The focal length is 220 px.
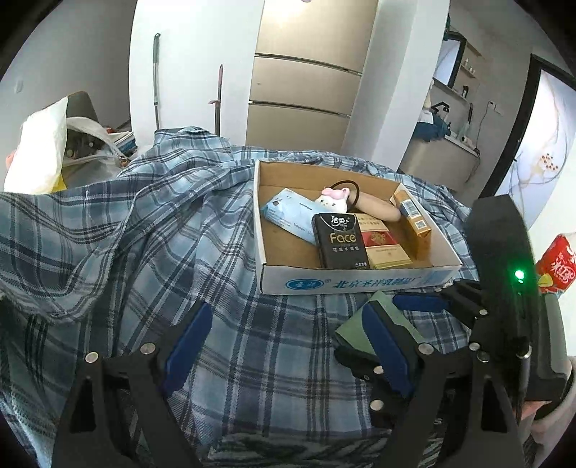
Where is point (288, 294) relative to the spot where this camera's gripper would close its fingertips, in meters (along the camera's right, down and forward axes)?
(0.000, 0.009, 0.056)

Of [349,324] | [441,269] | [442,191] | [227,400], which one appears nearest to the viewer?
[227,400]

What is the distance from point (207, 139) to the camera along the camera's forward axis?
1.192 ft

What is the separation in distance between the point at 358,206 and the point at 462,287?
160 mm

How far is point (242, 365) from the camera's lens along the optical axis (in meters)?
0.14

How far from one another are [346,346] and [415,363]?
0.09 meters

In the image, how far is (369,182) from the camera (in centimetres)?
32.3

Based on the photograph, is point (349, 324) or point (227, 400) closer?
point (227, 400)

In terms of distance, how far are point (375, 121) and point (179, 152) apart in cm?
129.5

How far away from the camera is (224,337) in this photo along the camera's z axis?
0.492 ft

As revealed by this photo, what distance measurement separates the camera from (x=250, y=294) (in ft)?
0.62

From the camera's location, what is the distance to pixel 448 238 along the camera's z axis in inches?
12.43

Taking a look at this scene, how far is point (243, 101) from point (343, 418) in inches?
63.94

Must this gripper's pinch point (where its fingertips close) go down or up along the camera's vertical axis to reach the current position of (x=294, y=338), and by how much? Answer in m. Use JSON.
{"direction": "down", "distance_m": 0.042}

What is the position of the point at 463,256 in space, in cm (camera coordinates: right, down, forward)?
(29.6, 2.2, 28.7)

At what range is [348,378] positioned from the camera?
0.14 meters

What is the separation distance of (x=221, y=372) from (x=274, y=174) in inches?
9.90

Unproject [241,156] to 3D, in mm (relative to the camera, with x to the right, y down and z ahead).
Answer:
(-82, -152, 361)

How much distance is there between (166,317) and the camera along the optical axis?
0.509ft

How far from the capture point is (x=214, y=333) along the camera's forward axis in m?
0.14

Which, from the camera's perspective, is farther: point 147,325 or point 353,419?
point 147,325

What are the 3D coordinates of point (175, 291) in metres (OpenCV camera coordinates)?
(-0.099, 0.042, 0.174)

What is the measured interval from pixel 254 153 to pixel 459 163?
5.633 feet

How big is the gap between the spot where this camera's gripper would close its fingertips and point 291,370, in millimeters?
63

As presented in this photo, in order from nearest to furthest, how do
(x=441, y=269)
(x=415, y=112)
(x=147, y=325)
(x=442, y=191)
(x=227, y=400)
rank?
1. (x=227, y=400)
2. (x=147, y=325)
3. (x=441, y=269)
4. (x=442, y=191)
5. (x=415, y=112)

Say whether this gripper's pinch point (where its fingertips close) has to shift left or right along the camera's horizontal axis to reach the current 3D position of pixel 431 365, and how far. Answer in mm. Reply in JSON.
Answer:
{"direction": "right", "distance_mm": 51}

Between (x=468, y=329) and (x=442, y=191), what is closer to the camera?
(x=468, y=329)
